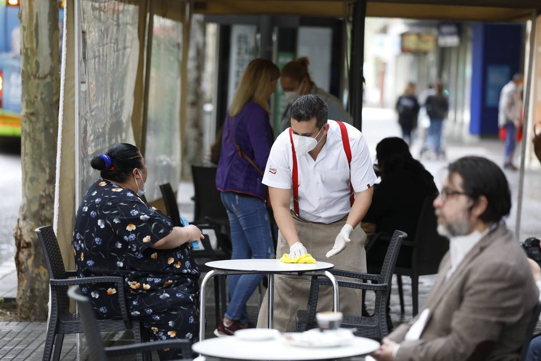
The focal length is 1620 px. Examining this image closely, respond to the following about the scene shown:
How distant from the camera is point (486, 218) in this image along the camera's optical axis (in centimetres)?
565

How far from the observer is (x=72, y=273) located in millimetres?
8797

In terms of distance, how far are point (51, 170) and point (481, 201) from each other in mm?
6501

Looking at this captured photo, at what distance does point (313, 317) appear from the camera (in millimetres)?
8555

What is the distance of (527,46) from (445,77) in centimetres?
4912

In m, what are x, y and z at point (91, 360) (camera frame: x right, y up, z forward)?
(-0.69, -0.69, 6.25)

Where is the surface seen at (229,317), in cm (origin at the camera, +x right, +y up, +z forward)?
(-28, -93, 1105)

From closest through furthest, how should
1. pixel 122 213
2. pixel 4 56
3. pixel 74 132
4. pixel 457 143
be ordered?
pixel 122 213 → pixel 74 132 → pixel 4 56 → pixel 457 143

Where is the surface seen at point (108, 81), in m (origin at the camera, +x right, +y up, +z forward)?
(-1.13, 0.69, 11.30)

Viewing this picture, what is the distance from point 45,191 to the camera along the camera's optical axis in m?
11.7

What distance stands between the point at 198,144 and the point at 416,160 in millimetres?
17747

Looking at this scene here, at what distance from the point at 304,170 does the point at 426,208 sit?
2.30m

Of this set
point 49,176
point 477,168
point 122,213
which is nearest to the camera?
point 477,168

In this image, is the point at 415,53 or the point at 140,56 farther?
the point at 415,53

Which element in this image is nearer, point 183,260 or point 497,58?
point 183,260

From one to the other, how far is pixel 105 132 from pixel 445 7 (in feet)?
16.9

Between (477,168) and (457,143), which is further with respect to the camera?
(457,143)

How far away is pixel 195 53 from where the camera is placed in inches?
1152

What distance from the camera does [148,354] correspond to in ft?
26.5

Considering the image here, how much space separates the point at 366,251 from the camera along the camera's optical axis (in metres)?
11.3

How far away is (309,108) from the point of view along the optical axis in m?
8.48

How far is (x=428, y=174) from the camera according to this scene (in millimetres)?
11852

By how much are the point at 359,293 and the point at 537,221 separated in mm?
13588
